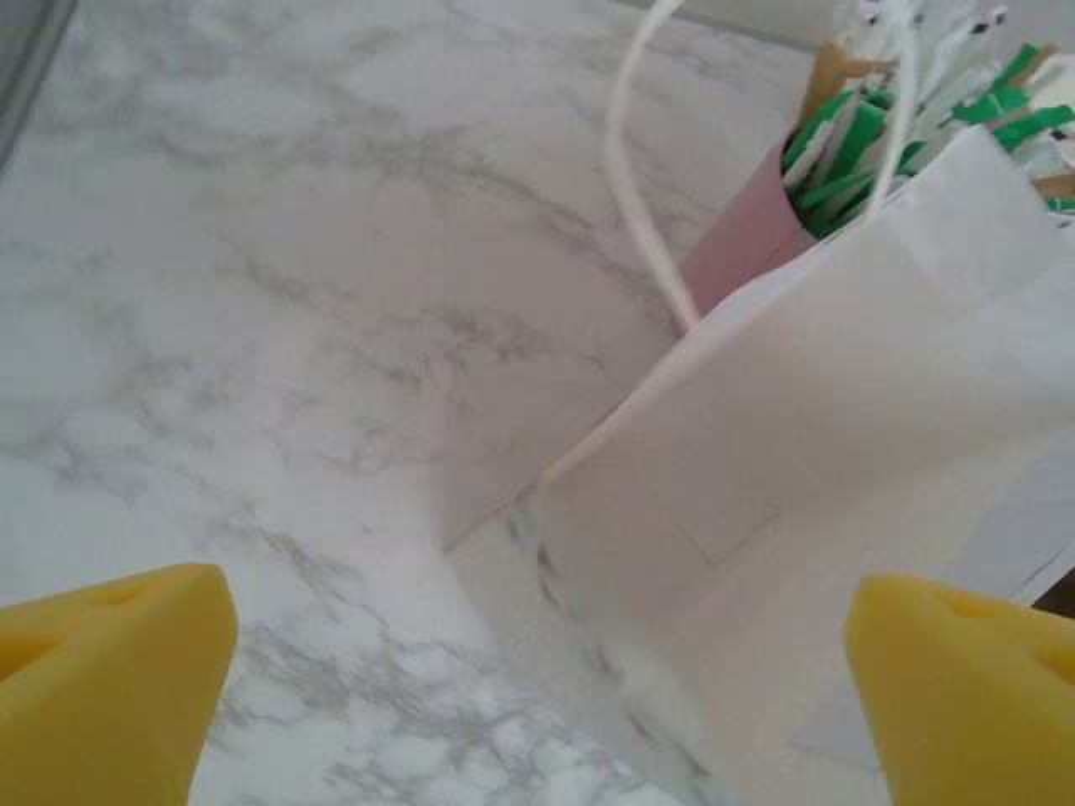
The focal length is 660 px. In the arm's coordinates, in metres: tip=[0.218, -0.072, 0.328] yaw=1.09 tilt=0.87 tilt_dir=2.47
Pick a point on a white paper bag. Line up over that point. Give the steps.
White paper bag: pixel (662, 570)
Spot straight below the gripper: (425, 623)
Error right in the image ≈ 0.151 m
Error up in the image ≈ 0.036 m
Image right, in the arm's axes = (cos(yaw), sin(yaw)) = (cos(1.09), sin(1.09)) = (0.462, 0.887)
Image up, in the arm's axes = (-sin(yaw), cos(yaw)) = (-0.887, 0.462)
Move = error right × image right + error up × image up = 0.151 × (0.462, 0.887) + 0.036 × (-0.887, 0.462) = (0.038, 0.151) m
Target = tip + move = (0.218, -0.072) + (0.038, 0.151) = (0.256, 0.079) m
Length of the move = √(0.038² + 0.151²) = 0.156 m
Already lined up (within 0.02 m)? 0.156 ≥ 0.02, so no
